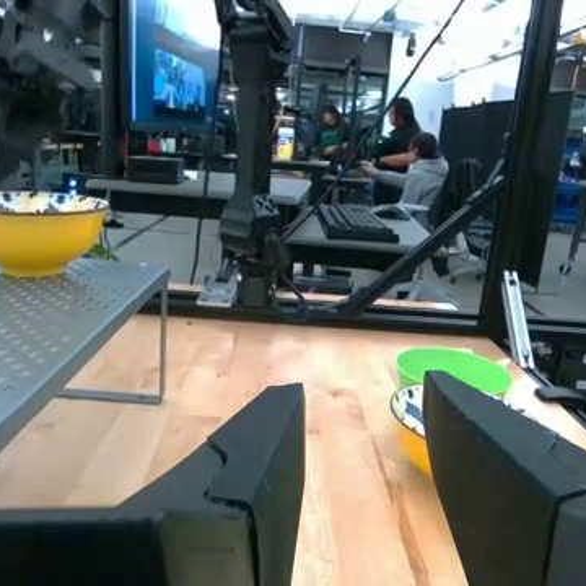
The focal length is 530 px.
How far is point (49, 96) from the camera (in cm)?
42.7
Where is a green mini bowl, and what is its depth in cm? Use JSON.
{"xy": [474, 368], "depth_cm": 58.0}
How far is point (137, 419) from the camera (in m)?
0.490
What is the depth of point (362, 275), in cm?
117.6
